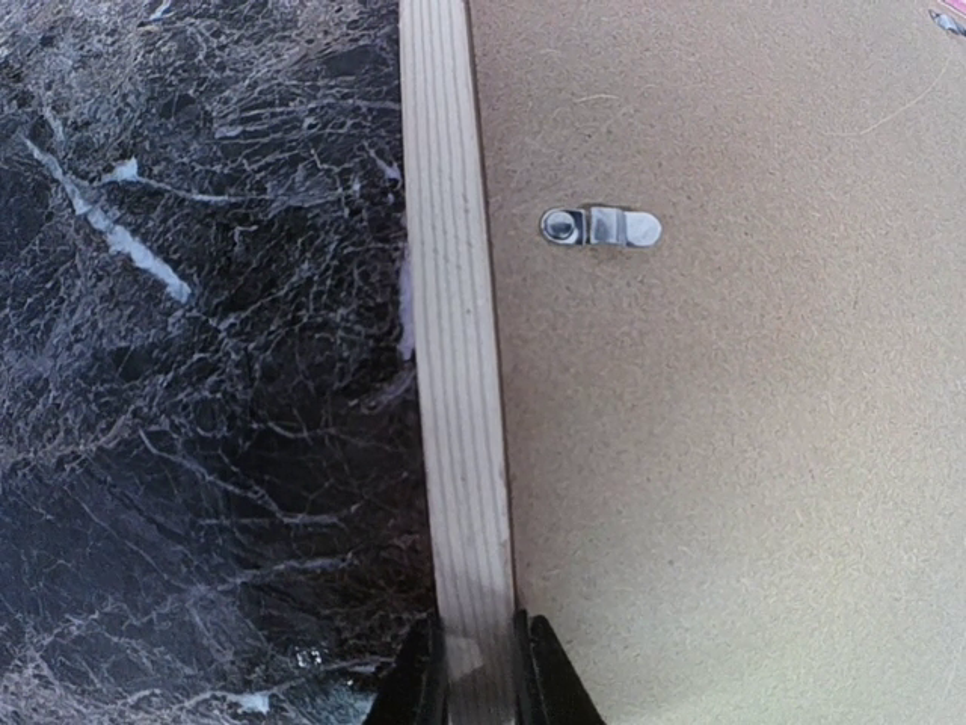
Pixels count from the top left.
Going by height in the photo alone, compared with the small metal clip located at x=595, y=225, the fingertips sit lower.
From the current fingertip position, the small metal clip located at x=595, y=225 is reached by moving 2 centimeters right, 7 centimeters up and 4 centimeters forward.
